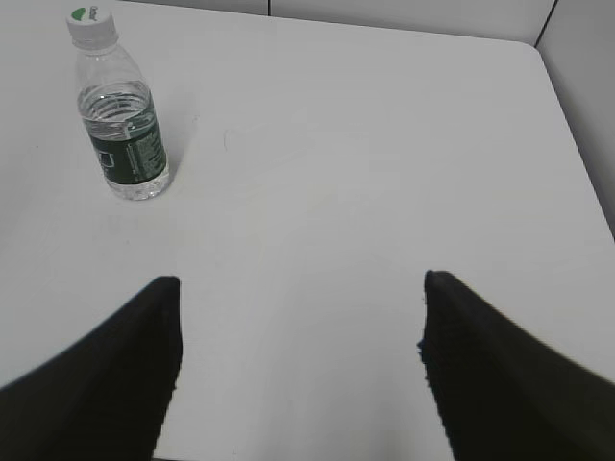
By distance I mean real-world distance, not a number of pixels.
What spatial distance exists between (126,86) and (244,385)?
24.3 cm

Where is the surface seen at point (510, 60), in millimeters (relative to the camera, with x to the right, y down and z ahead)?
(284, -215, 671)

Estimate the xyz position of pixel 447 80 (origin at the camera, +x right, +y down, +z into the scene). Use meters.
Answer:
(0.183, -0.176, 0.628)

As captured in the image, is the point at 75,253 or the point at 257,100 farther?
the point at 257,100

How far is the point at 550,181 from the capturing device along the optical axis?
0.52m

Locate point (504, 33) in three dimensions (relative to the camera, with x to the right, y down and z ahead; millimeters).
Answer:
(298, -275, 728)

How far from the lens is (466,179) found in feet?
1.67

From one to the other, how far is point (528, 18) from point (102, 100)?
62.9 centimetres

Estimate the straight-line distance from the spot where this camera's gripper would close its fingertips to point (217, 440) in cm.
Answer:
25.0

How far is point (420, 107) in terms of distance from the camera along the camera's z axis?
0.59 m

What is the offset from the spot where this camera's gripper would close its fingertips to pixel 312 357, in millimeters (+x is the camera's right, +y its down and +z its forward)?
(4, 87, 246)

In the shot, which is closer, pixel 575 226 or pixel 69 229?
pixel 69 229

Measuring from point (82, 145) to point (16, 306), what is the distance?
0.19 meters

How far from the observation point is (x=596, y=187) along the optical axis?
0.55 m

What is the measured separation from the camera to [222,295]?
15.64 inches

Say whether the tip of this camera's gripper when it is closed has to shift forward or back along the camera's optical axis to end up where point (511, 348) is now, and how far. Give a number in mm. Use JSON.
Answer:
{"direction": "back", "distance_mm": 38}

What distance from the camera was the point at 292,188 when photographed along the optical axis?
18.99 inches

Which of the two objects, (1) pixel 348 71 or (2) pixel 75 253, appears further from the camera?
(1) pixel 348 71

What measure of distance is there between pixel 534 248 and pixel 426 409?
201 millimetres

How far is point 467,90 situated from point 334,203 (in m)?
0.28

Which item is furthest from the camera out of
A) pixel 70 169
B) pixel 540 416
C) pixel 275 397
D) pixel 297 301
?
pixel 70 169

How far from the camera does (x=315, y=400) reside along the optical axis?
34.7 cm

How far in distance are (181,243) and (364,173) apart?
204 mm

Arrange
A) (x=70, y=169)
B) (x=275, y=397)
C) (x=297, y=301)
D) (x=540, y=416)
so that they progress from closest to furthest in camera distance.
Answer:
(x=540, y=416) < (x=275, y=397) < (x=297, y=301) < (x=70, y=169)

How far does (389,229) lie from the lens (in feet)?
1.50

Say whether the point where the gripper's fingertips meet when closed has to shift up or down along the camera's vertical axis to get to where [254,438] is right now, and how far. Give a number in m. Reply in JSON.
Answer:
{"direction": "down", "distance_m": 0.130}

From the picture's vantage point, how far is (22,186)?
45.6 cm
